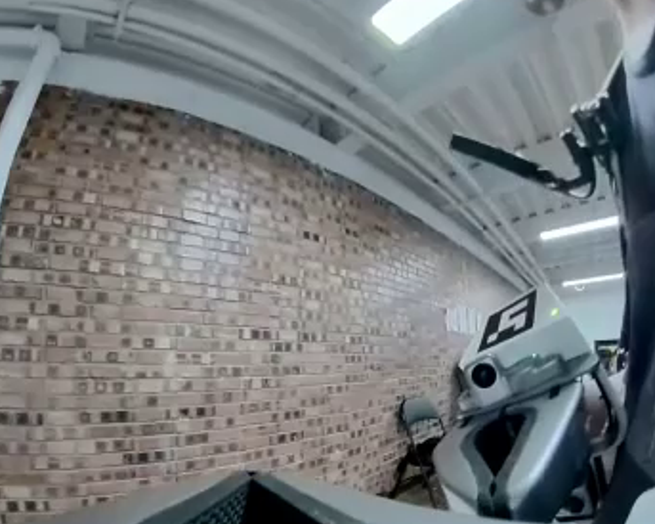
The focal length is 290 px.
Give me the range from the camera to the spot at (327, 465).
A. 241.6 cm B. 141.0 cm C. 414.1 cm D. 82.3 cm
B

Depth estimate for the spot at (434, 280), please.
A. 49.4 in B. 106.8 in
B

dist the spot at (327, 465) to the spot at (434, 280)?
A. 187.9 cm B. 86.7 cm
A

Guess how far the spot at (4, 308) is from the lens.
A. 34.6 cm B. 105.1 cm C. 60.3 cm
C

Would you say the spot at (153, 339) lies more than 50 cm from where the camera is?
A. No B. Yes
B

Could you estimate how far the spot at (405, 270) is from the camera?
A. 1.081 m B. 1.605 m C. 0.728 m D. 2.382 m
D

